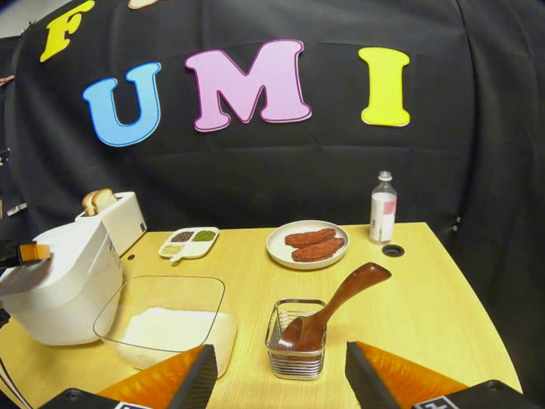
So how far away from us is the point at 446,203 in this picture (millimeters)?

819 millimeters.

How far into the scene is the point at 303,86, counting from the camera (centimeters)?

71 centimeters.

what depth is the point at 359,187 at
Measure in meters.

0.82 meters.

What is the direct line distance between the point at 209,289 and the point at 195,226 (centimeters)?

48 centimeters.

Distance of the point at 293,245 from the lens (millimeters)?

646 millimeters.

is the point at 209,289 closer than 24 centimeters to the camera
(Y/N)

N.

